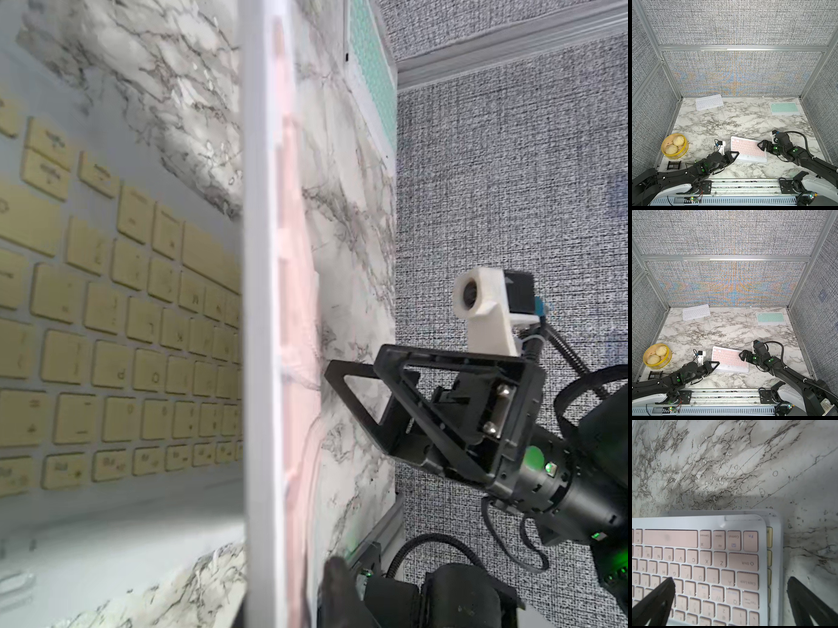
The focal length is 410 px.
I'm trying to aim at the pale yellow keypad at (52, 330) — tell me the sideways and up/down shift. Report lengths in centimetres.
left by 8 centimetres and up by 3 centimetres
Teleop check — nudging the hand 10 centimetres forward, would it still be short of the pale yellow keypad at (52, 330)? Answer yes or no.
no
